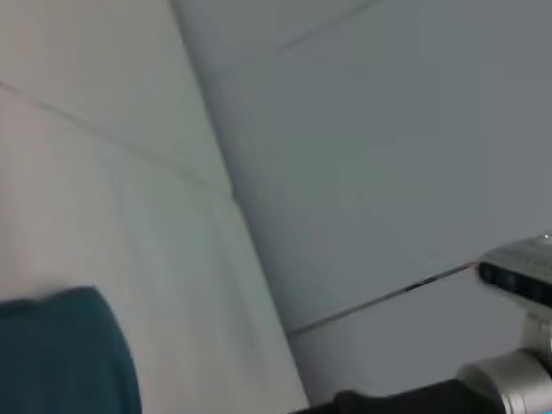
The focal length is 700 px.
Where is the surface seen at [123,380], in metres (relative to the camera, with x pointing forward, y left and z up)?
(0.494, 0.107, -0.121)

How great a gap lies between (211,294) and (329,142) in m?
0.302

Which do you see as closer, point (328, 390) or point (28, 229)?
point (28, 229)

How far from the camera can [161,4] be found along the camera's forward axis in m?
0.998

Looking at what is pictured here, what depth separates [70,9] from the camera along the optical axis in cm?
69.8

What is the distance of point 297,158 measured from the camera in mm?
939

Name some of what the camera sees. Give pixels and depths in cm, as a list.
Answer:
- shirt (24, 388): 39.9 cm

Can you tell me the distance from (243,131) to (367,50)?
0.201 m

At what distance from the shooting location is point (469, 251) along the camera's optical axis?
84.5 centimetres

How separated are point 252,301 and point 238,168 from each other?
8.51 inches

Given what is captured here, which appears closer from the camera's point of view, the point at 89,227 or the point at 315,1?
the point at 89,227

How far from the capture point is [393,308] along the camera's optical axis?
869 millimetres

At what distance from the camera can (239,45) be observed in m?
0.992

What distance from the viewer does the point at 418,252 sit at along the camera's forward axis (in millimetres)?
867

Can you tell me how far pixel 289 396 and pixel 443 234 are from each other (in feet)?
0.881

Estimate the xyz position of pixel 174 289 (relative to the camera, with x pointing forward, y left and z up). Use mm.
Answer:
(649, 94, -76)

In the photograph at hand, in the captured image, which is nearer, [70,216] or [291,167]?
[70,216]

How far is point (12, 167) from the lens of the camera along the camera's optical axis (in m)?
0.492
